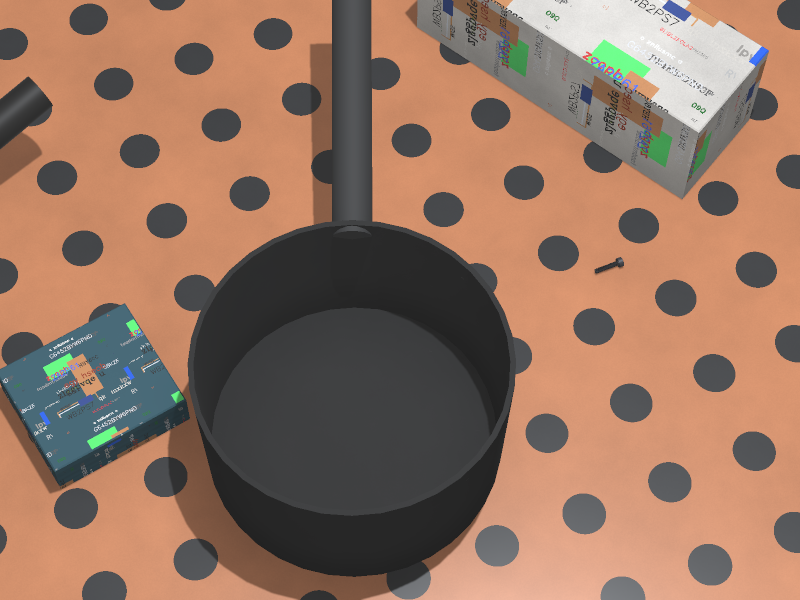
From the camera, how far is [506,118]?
4.048ft

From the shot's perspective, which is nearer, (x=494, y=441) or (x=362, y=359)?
(x=494, y=441)

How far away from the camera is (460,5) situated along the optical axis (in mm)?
1210

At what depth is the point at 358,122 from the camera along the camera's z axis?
1108mm

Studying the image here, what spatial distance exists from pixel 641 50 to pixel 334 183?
203 millimetres

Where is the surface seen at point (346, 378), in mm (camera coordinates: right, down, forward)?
(-30, 44, 1147)

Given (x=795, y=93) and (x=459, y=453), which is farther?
(x=795, y=93)

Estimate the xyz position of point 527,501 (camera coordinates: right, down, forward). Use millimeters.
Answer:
(70, 111, 1117)

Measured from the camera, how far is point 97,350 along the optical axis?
1.129 meters

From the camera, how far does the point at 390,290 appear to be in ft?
3.757

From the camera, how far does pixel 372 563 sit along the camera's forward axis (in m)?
1.079

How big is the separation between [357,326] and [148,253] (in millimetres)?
133

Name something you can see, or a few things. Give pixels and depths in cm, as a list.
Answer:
- pot [352,370]: 114.9 cm

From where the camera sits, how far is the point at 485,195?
3.964ft

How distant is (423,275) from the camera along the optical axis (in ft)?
3.664

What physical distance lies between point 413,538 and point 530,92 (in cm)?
31.1

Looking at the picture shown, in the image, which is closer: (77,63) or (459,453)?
(459,453)
